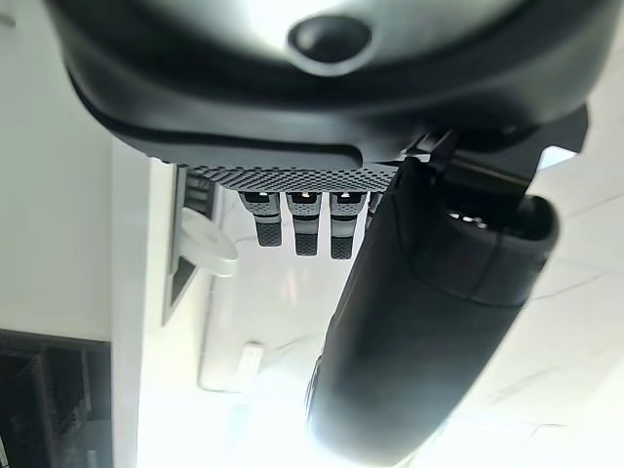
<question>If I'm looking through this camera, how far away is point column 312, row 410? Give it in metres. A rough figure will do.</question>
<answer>I'd say 0.08 m.</answer>
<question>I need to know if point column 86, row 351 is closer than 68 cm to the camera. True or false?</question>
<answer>true</answer>
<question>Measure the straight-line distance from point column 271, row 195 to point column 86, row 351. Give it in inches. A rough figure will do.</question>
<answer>Roughly 18 in in a straight line.</answer>
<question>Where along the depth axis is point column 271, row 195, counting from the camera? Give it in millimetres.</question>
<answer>I'd estimate 141 mm.</answer>
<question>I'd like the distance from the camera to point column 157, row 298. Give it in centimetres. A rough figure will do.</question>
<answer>I'd say 43 cm.</answer>
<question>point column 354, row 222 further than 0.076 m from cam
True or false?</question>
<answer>true</answer>
